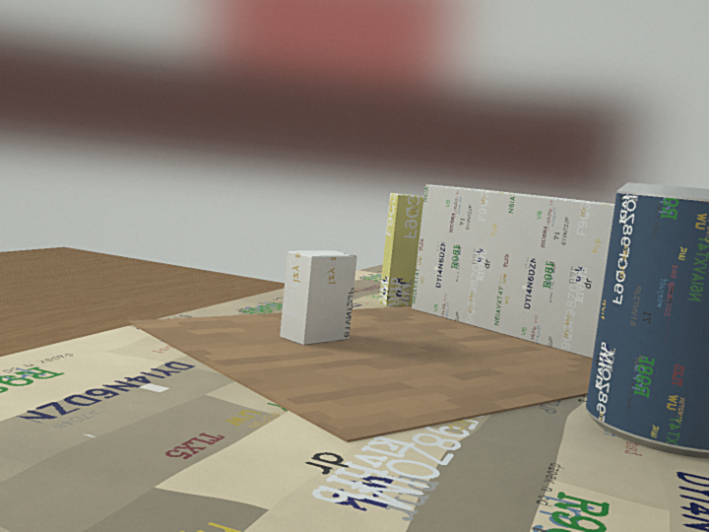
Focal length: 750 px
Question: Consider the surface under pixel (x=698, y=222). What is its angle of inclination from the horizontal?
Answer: Approximately 90°.

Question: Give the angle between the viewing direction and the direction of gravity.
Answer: Approximately 83°.

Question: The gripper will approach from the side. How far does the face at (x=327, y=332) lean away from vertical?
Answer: Approximately 0°.

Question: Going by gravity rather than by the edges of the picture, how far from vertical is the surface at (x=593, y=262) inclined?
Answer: Approximately 0°.

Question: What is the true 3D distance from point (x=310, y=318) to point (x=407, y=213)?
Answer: Approximately 18.4 cm.

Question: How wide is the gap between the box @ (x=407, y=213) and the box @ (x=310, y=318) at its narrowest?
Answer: Approximately 12.9 cm.

